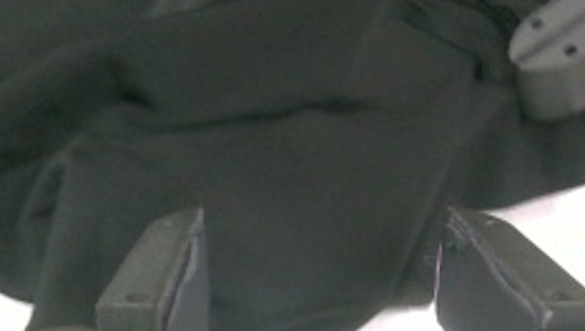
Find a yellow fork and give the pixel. Not found
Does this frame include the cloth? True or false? True
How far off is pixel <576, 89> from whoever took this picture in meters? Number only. 0.141
